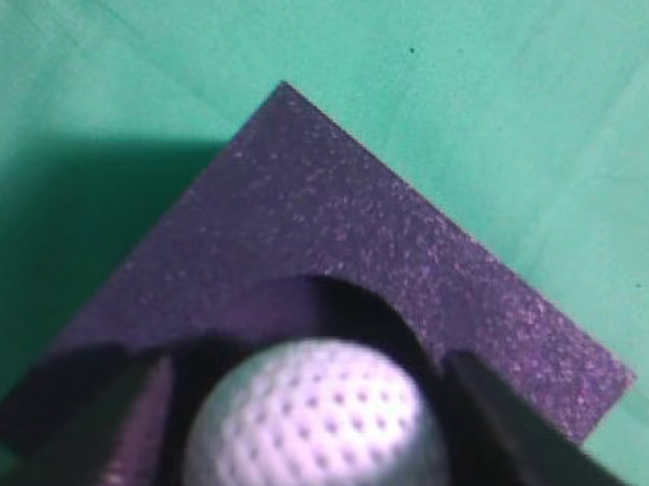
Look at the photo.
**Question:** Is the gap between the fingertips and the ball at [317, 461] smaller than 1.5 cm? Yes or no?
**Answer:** No.

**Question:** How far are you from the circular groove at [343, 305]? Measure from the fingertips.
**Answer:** 1.0 cm.

